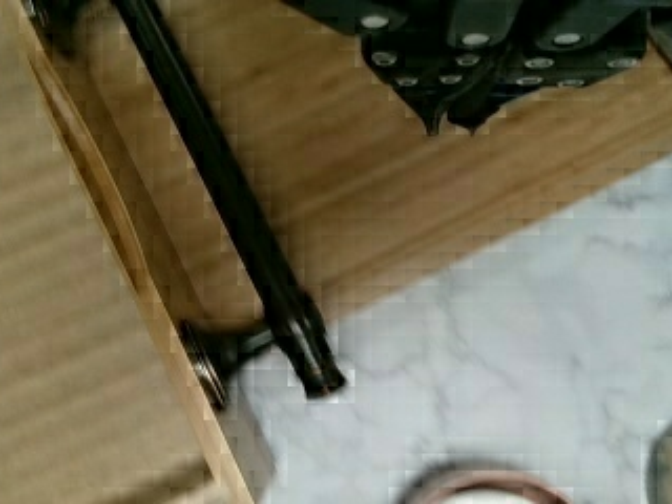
**What's the range from the camera to the surface at (194,148) in inches? A rough figure will do. Say it as you would aloud.**
fourteen inches

**Would you say the surface at (318,61) is behind the surface at (288,295), depth-wise, from the camera's view? Return a boolean.**
true

**If I'm looking through this camera, how far away is the surface at (515,469) in inches? A rough figure will do. Say it as you would aloud.**
sixteen inches

**Depth of the surface at (234,227) from the viewer in inches? A rough figure will do. Say it as you would aloud.**
thirteen inches

**How much distance separates the camera from the surface at (416,162) in inches? A rough figure will do. Say it as you would aloud.**
sixteen inches

**I want to know how far the surface at (246,64) is from the camera. Use inches. A rough figure will do. Say it as you would aloud.**
sixteen inches

**what is distance between the surface at (318,61) and the surface at (288,295)
Use inches. A rough figure will do. Say it as you would aloud.**
seven inches

